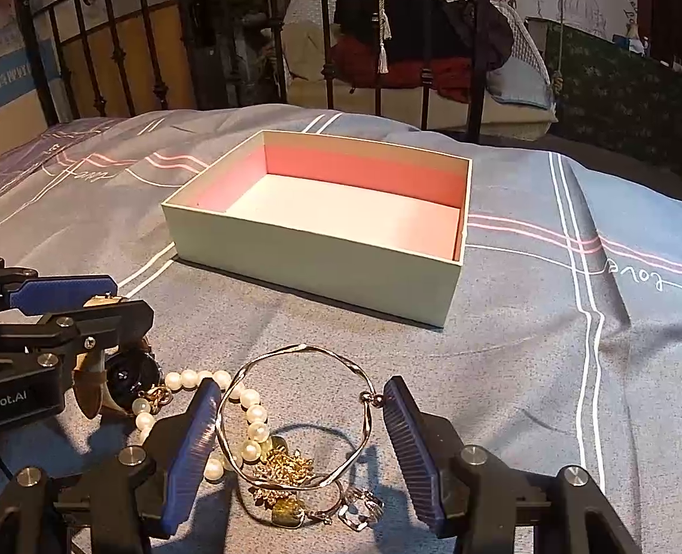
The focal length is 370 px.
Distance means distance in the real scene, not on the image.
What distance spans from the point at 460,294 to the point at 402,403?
148 mm

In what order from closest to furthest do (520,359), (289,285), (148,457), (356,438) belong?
1. (148,457)
2. (356,438)
3. (520,359)
4. (289,285)

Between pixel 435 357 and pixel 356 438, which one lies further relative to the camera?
pixel 435 357

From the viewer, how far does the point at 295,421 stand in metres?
0.163

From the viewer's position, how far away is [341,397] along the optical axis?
6.85 inches

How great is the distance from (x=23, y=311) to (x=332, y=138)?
0.276 metres

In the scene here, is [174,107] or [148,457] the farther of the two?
[174,107]

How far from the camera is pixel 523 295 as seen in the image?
0.231 m

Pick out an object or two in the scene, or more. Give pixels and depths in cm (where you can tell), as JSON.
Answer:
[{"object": "watch", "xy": [131, 376], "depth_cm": 15.5}, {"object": "twisted silver bangle", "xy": [301, 349]}, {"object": "gold brooch", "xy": [286, 465], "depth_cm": 14.1}, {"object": "pearl bracelet", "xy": [253, 432]}, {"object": "crystal ring", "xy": [358, 510]}]

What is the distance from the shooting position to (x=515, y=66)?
3.998 ft

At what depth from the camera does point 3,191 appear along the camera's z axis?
396 millimetres

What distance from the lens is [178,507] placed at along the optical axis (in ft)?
0.191

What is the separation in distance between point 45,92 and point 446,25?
1.508m

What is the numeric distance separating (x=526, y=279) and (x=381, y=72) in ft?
2.138

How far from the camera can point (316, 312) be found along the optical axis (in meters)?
0.221

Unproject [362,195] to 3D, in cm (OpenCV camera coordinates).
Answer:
(2.0, -7.3, 32.9)

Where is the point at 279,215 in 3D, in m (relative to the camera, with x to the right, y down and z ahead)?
(-0.052, -0.053, 0.307)

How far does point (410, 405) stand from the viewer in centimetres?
10.2
